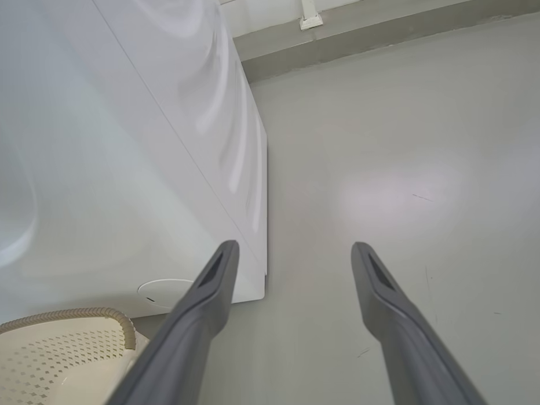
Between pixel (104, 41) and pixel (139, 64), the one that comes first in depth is pixel (104, 41).
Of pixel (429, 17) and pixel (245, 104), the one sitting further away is pixel (429, 17).
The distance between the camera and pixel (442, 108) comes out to 0.588m.
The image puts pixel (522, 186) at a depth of 0.414m.
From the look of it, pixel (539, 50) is 0.609m from the camera.
